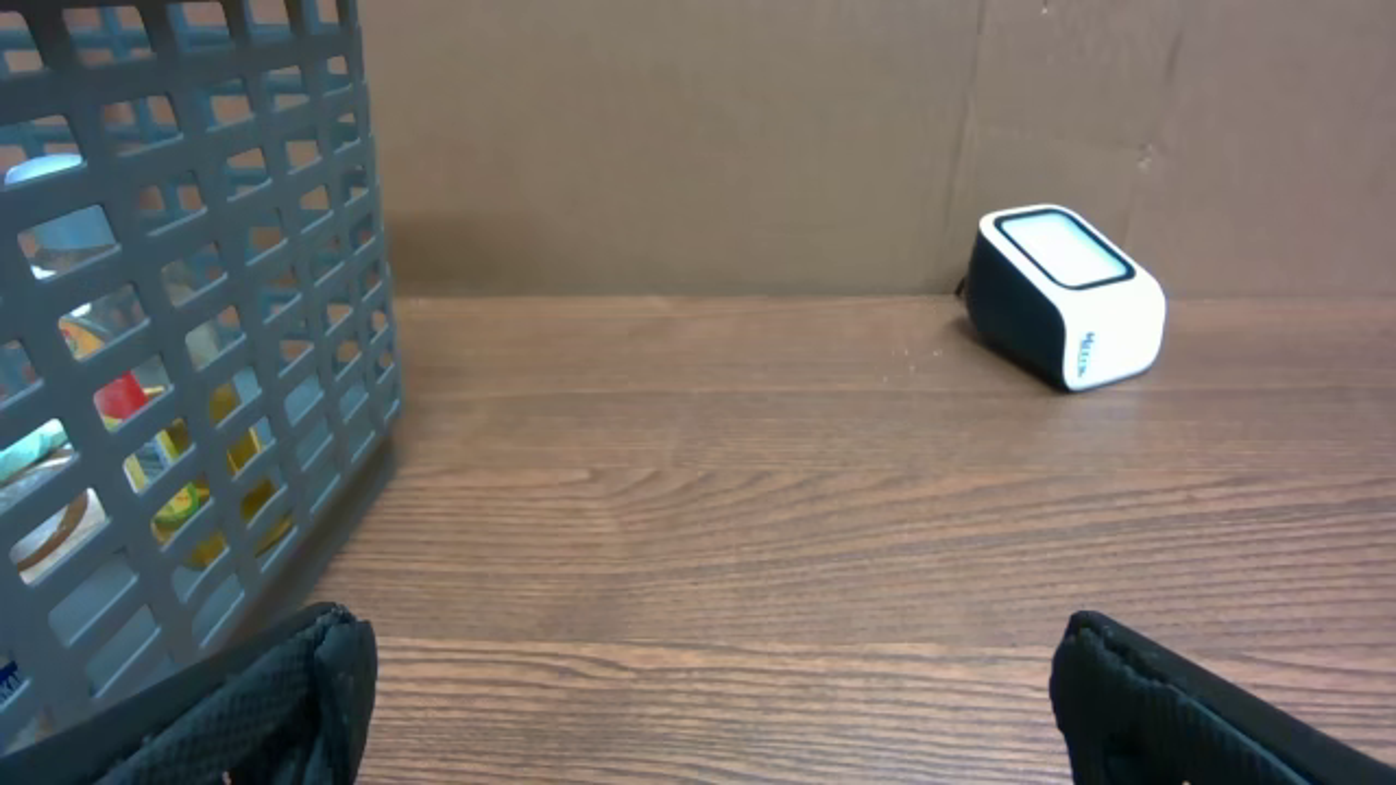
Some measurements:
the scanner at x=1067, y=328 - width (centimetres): 14.2
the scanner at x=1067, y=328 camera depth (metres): 0.442
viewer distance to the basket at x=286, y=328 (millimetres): 275
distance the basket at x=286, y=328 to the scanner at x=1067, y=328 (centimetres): 42.6
